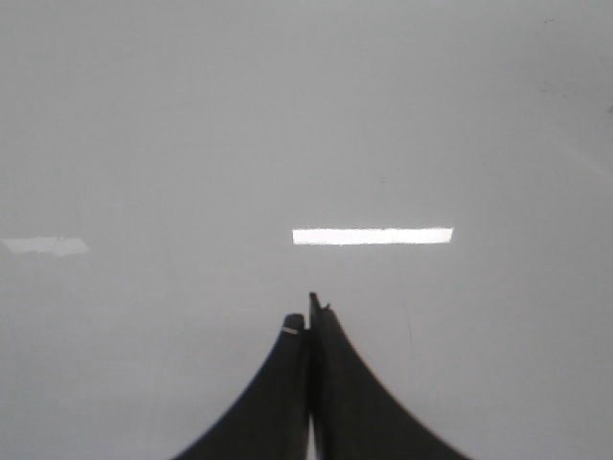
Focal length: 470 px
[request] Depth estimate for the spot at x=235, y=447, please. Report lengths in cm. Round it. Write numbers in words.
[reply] seven centimetres
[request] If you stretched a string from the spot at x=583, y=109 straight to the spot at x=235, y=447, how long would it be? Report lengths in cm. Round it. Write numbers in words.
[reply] thirty-nine centimetres
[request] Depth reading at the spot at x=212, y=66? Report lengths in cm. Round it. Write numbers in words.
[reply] thirty-nine centimetres
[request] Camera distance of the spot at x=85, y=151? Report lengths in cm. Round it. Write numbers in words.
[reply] thirty-nine centimetres
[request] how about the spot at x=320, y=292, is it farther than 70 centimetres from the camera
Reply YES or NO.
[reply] NO
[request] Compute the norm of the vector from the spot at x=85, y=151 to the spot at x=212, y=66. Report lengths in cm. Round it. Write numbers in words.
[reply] twelve centimetres
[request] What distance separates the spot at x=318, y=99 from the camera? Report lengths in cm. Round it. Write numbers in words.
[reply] thirty-eight centimetres
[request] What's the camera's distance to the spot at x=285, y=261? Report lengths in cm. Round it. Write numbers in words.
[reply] thirty-six centimetres
